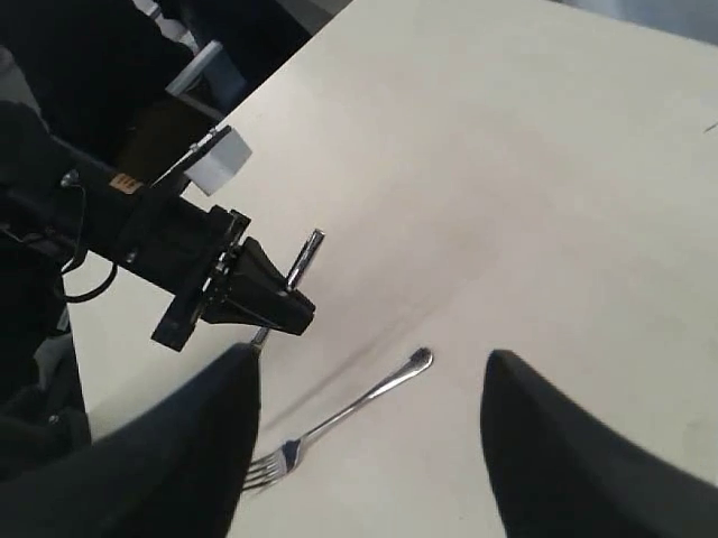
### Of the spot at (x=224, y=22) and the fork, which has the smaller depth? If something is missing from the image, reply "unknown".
fork

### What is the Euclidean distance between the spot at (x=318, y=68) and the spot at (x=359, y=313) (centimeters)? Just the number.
40.7

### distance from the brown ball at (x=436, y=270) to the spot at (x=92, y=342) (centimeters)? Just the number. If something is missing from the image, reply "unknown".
unknown

